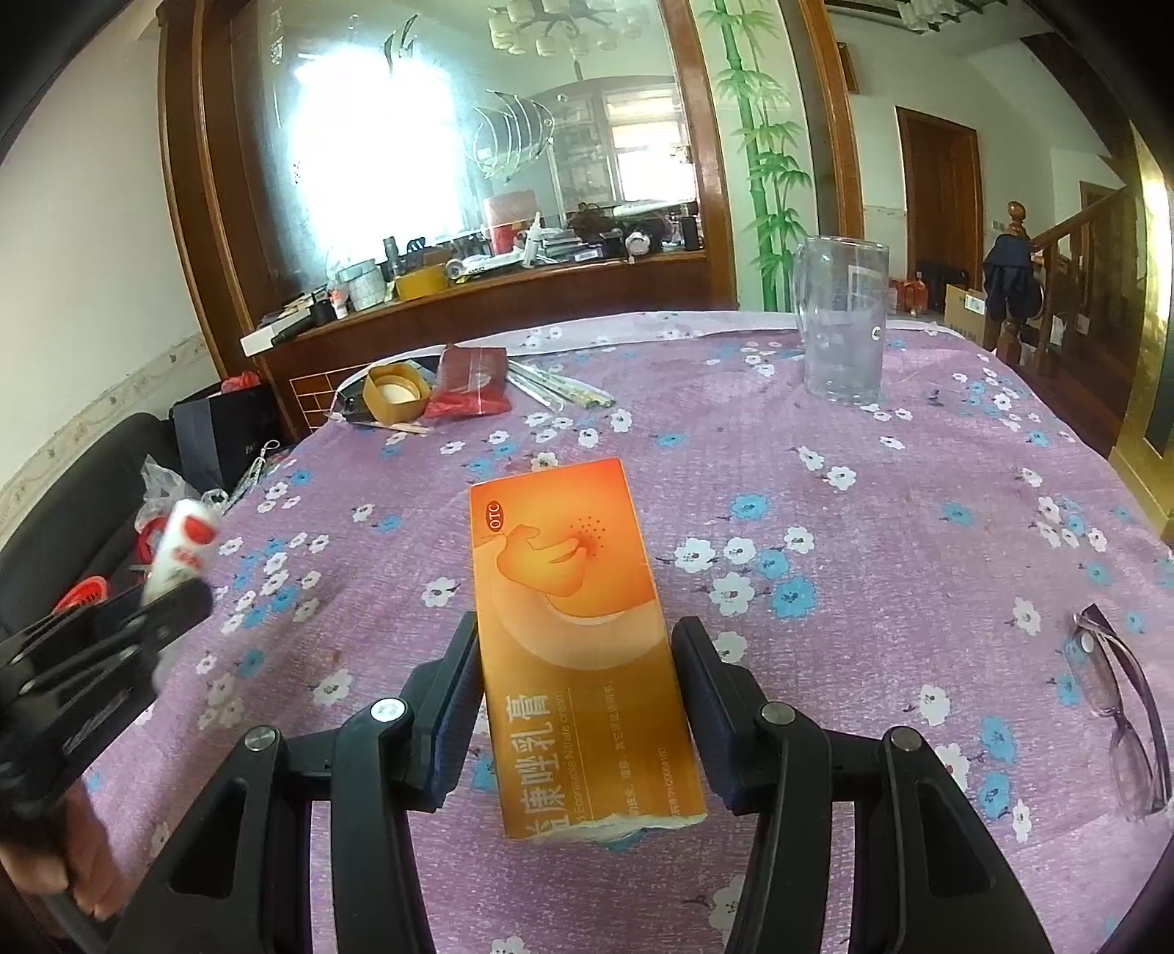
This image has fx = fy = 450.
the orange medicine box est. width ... 4.5 centimeters.
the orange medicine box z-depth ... 10.6 centimeters.
